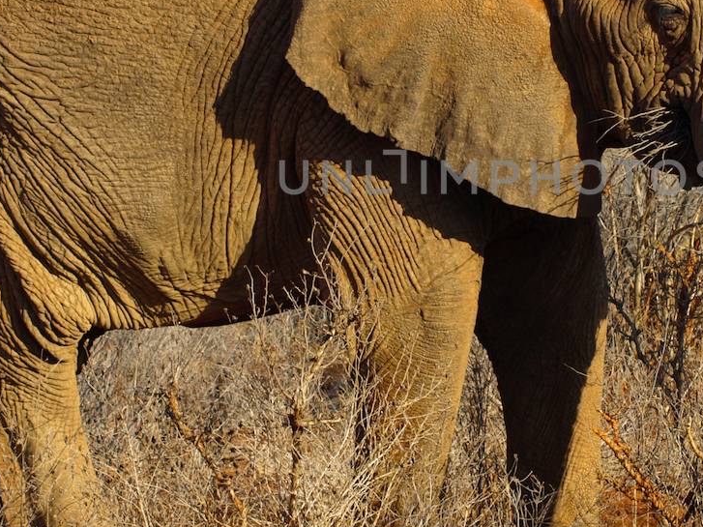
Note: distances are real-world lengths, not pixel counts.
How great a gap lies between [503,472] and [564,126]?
2.31 meters

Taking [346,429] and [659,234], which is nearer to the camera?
[346,429]

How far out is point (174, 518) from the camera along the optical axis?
34.4ft

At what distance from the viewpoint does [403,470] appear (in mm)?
10439

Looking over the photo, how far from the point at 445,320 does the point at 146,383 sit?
692 cm

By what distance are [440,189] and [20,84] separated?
1.83 metres

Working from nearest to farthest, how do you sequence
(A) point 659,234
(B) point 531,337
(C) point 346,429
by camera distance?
(C) point 346,429, (B) point 531,337, (A) point 659,234

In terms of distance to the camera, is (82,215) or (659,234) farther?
(659,234)

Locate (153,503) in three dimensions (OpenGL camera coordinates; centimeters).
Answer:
(-65, -79, -1089)

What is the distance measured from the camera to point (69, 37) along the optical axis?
37.1 feet

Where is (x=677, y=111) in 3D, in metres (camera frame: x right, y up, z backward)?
(0.98, 0.46, -9.89)

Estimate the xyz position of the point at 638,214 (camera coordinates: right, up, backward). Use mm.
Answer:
(1411, 242, -16093)

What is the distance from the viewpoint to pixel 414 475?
10.5 m

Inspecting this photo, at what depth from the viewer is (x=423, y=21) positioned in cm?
1030

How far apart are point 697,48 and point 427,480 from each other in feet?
5.80

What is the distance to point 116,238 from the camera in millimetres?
11589

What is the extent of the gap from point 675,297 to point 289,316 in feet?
7.12

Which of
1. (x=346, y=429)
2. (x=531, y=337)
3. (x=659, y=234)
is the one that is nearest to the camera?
(x=346, y=429)

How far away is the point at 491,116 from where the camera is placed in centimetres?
1012

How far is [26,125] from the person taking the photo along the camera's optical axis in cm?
1150

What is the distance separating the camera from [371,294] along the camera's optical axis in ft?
33.8

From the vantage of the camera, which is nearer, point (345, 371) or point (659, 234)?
point (345, 371)

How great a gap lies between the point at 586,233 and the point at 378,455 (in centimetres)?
168
